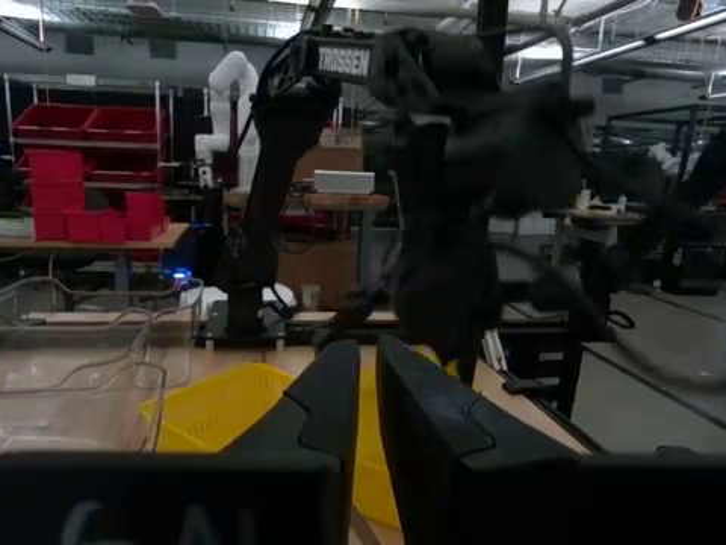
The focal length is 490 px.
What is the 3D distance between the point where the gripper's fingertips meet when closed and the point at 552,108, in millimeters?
229

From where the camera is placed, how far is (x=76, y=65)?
4317mm

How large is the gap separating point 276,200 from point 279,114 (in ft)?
0.441

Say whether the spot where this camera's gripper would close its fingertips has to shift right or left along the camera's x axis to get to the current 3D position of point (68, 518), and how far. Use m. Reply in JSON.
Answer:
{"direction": "left", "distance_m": 0.023}

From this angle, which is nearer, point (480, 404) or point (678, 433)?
point (480, 404)

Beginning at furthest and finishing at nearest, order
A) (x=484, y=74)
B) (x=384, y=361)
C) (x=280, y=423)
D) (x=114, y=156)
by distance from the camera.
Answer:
(x=114, y=156)
(x=484, y=74)
(x=384, y=361)
(x=280, y=423)

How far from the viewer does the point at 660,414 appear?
2438 millimetres

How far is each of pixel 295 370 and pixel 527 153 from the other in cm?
46.8

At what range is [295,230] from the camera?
2.428m

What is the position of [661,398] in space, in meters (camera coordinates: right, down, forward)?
(1.537, 0.653, 2.610)

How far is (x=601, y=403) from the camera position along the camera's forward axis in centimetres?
251.3

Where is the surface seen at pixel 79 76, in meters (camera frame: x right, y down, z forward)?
(-2.608, -1.802, 4.313)

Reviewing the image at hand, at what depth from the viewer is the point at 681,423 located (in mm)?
2372

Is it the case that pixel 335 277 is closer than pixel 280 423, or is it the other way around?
pixel 280 423

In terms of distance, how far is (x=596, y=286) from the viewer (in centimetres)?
78.9

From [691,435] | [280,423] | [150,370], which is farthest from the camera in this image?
[691,435]

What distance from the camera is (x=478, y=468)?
0.058m

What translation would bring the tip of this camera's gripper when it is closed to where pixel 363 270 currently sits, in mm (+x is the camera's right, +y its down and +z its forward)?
(-4, -30, 2209)

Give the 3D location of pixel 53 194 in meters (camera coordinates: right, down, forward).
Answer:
(-1.338, -0.337, 2.020)

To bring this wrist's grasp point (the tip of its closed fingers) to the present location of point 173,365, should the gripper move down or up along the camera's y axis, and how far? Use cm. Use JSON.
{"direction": "down", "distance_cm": 10.3}

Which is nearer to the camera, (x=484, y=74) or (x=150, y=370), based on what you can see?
(x=484, y=74)

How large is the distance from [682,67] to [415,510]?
18.964 feet

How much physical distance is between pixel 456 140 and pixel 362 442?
0.290 meters

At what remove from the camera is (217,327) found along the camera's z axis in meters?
0.747

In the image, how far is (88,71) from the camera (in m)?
4.342

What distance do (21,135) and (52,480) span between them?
4.000 m

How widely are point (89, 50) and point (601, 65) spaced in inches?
185.16
